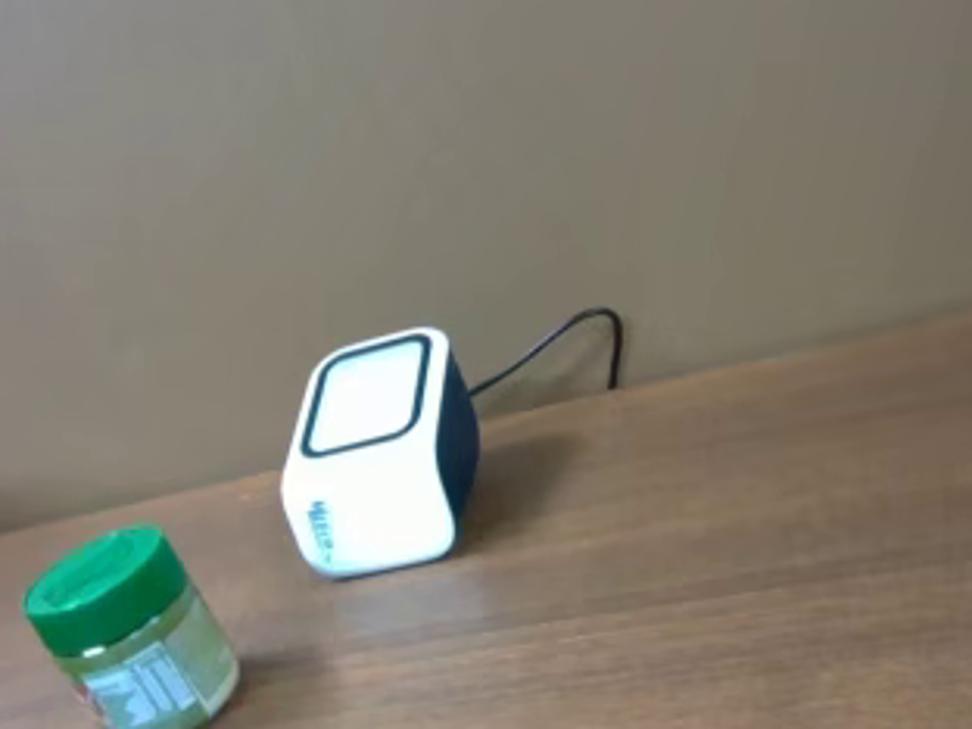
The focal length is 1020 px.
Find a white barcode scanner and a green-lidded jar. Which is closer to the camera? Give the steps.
White barcode scanner: pixel (384, 437), depth ≈ 52.3 cm
Green-lidded jar: pixel (116, 609), depth ≈ 42.5 cm
Compare the depths: 42.5 < 52.3
Answer: green-lidded jar
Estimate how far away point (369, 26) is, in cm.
57.2
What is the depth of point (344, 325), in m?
0.665
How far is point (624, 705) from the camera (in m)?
0.384
